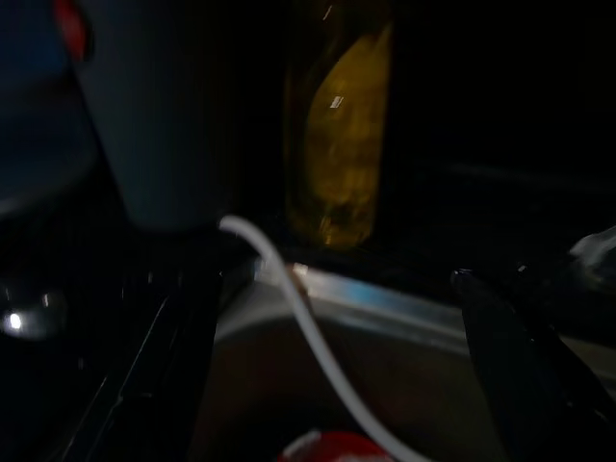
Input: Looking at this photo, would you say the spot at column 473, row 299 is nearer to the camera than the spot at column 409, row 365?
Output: Yes
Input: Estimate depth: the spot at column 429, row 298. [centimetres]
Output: ~27.4 centimetres
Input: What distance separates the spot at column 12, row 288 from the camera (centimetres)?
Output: ~25.1 centimetres
